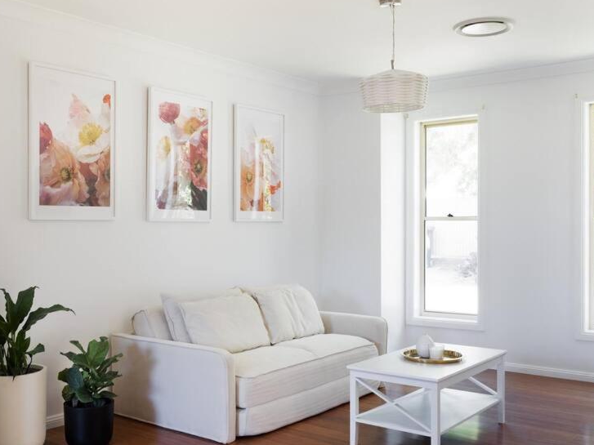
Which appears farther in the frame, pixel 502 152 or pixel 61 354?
pixel 502 152

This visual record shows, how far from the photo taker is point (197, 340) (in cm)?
436

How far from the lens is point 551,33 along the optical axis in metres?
4.76

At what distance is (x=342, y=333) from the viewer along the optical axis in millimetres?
5527

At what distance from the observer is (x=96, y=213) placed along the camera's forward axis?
14.6 feet

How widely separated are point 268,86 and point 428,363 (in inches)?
115

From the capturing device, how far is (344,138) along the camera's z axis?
647 cm

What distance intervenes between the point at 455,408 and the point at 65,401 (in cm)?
226

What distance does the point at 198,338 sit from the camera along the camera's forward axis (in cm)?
437

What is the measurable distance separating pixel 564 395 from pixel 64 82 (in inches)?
162

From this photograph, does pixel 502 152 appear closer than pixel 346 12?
No

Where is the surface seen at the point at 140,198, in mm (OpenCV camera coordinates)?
(-1091, -170, 4767)

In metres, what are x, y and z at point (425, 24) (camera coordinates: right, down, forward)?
(0.83, -1.29, 4.52)

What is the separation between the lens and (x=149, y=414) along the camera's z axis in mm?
4266

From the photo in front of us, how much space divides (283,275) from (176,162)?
5.31 feet

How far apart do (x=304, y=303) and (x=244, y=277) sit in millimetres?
572

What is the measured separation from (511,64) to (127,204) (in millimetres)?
3291

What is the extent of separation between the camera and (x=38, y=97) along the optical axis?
13.6 ft

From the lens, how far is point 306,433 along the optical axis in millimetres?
4167

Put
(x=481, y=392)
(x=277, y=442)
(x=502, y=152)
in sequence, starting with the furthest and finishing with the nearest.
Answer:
1. (x=502, y=152)
2. (x=481, y=392)
3. (x=277, y=442)

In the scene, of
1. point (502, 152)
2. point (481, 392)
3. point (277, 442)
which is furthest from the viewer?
point (502, 152)

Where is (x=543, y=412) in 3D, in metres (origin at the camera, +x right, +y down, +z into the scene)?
(1.64, 1.27, 4.62)

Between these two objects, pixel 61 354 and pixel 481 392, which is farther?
pixel 481 392
